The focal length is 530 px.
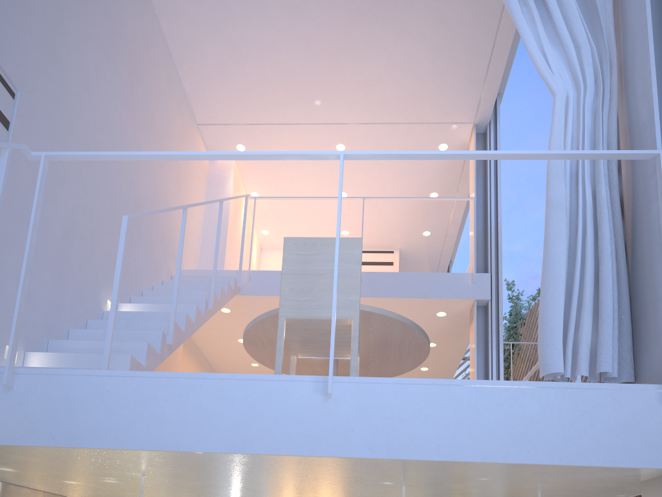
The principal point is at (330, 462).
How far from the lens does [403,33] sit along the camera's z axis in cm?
275

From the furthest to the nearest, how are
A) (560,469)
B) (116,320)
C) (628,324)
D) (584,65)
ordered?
1. (116,320)
2. (584,65)
3. (628,324)
4. (560,469)

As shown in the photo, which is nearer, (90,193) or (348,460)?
(348,460)

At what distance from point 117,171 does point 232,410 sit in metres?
1.92

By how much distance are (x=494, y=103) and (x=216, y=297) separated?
2054 mm

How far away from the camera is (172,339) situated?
2050mm

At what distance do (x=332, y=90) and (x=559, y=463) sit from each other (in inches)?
120

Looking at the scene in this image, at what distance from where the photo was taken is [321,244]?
50.6 inches

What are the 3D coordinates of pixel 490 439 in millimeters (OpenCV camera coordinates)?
(306, -44, 1020)

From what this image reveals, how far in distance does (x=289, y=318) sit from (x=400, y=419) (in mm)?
411

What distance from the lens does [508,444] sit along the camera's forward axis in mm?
1016

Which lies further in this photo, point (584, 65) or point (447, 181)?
point (447, 181)

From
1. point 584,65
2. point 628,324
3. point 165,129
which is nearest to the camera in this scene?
point 628,324

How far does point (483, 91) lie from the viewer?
10.0ft

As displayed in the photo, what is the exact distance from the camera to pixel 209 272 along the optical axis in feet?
10.5

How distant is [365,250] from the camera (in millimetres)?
4624

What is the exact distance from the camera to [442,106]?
10.4ft

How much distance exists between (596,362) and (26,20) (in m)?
2.06

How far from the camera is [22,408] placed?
3.58ft

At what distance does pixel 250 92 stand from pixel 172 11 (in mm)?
562

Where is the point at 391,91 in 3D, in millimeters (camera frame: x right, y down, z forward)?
(351, -2151, 3087)

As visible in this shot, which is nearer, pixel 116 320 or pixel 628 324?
pixel 628 324

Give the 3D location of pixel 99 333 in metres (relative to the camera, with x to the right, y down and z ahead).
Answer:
(-0.88, -0.49, 2.02)
